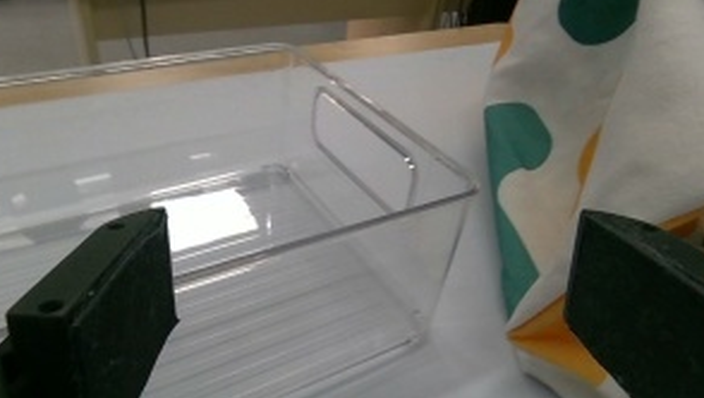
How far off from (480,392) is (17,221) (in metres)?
0.244

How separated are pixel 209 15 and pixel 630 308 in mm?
1638

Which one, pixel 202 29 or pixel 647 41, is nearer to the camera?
pixel 647 41

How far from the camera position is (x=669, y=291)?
78mm

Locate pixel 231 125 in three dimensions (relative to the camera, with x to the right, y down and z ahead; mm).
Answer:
(-87, -52, 371)

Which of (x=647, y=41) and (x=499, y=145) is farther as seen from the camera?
(x=499, y=145)

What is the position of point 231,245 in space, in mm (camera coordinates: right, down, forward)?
(-63, 24, 265)

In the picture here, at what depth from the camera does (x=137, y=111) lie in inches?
14.85

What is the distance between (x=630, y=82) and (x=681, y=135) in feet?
0.101

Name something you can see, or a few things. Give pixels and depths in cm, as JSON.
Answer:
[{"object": "bag", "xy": [650, 97], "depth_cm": 17.1}]

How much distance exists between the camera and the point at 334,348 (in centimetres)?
21.7

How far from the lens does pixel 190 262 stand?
0.254m

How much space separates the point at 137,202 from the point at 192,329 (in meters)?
0.104

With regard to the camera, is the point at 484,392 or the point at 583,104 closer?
the point at 484,392

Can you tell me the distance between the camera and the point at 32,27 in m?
2.345

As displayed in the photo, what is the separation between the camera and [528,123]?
323mm

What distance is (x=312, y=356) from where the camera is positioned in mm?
212

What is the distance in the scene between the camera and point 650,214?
6.09 inches
